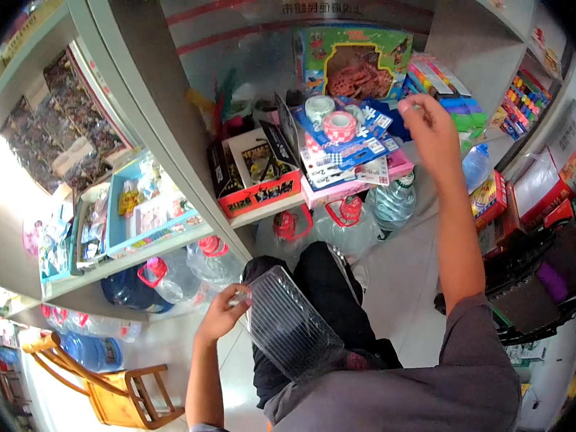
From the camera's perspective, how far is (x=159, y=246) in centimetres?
39.1

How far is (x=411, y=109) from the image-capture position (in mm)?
238

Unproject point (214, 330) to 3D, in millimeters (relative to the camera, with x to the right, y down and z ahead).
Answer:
(-139, 215, 359)

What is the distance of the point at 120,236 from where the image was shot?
0.391 meters

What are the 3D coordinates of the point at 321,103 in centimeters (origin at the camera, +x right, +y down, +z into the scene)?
(5.6, -18.7, 33.0)

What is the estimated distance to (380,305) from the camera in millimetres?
1011

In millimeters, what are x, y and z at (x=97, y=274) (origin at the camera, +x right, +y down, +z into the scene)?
(-436, 129, 350)

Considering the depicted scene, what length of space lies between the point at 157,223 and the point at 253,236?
46.8cm

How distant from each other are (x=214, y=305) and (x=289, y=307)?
198 mm

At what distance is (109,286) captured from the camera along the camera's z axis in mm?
620

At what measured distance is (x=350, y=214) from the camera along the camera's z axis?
0.729 metres

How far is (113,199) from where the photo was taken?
0.403 meters

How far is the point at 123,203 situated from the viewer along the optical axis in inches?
16.47

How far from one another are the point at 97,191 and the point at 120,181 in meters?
0.074

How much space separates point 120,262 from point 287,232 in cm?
51.1

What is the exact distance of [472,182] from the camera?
0.924 meters
